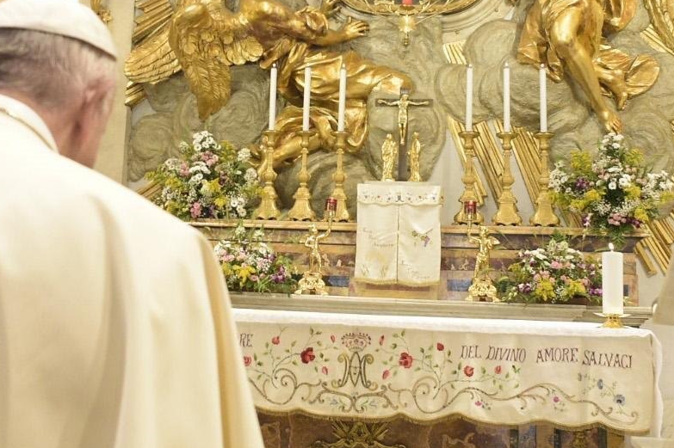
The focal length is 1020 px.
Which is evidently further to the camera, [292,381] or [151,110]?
[151,110]

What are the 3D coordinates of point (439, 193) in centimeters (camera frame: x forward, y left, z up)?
(732, -72, 22)

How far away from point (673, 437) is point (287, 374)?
4345 mm

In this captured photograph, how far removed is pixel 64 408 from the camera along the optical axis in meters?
1.40

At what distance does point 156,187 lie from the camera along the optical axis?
27.9 feet

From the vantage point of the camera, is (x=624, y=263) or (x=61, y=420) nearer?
(x=61, y=420)

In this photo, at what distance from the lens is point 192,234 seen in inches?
59.1

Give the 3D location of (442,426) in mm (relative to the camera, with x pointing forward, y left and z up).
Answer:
(4924, -480, -935)

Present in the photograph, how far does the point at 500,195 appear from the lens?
8078 mm

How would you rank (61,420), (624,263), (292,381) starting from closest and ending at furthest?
(61,420)
(292,381)
(624,263)

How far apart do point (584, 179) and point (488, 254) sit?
0.93 m

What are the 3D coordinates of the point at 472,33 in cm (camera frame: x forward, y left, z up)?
(861, -113, 162)

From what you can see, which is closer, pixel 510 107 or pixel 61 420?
pixel 61 420

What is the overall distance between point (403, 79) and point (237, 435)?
6.98 meters

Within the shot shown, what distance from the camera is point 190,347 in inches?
56.9

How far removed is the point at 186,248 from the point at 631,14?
7.54m

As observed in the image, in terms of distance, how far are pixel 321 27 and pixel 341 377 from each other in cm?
441

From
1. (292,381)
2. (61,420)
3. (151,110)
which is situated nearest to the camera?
(61,420)

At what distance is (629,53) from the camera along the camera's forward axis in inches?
330

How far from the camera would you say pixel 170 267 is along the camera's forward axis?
1443 millimetres

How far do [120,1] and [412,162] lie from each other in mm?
3167

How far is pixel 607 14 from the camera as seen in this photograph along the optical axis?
8323 mm

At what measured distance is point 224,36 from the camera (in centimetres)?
850
